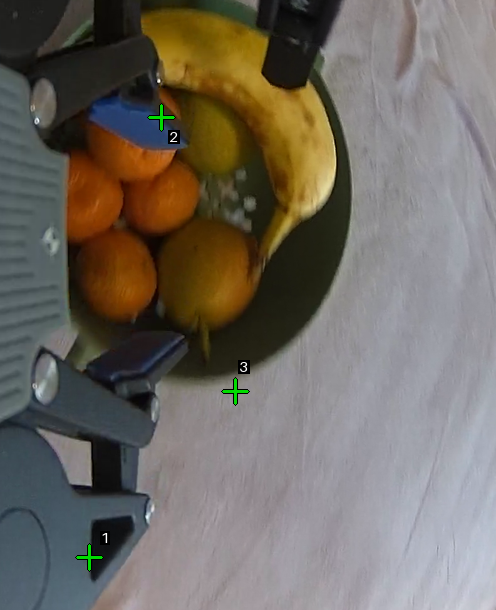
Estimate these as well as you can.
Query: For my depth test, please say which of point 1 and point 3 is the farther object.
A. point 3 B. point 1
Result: A
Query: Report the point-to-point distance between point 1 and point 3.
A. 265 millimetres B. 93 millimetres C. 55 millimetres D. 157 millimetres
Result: A
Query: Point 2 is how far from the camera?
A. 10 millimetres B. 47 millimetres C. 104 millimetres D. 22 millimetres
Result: C
